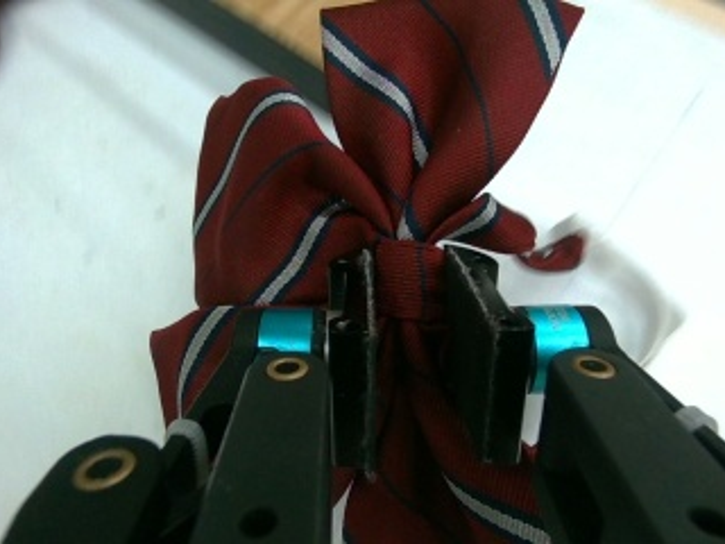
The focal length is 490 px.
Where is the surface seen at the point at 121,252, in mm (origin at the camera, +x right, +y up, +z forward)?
(-98, 8, 198)

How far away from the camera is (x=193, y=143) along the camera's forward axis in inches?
8.85

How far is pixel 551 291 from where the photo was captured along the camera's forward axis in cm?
19.6

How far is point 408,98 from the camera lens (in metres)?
0.099

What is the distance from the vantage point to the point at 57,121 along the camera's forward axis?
22.9 centimetres

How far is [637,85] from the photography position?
254mm

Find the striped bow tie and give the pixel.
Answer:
(377, 216)

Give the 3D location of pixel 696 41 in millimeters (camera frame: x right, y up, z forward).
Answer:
(184, 127, 271)

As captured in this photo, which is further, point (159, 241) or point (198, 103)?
point (198, 103)

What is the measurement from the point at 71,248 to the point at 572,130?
0.755ft

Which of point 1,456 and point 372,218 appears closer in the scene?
point 372,218

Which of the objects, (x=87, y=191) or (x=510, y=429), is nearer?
(x=510, y=429)

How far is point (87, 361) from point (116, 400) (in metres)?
0.019

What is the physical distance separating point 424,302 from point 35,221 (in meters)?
0.184

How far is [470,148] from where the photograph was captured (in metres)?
0.098

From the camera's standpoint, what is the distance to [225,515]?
0.047m

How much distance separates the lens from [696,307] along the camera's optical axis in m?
0.195
